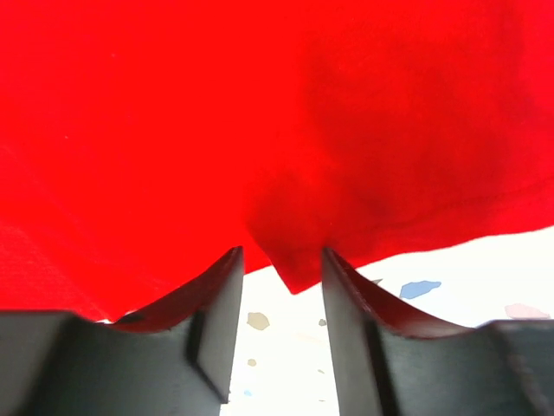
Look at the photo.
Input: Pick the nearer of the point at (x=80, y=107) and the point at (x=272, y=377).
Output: point at (x=80, y=107)
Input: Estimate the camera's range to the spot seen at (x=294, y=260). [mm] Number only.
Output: 167
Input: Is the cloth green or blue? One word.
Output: Red
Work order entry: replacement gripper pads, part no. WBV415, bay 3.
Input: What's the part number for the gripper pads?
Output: The part number is WBV415.
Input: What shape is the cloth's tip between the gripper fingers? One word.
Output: Triangular
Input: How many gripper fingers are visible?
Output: There are two gripper fingers visible.
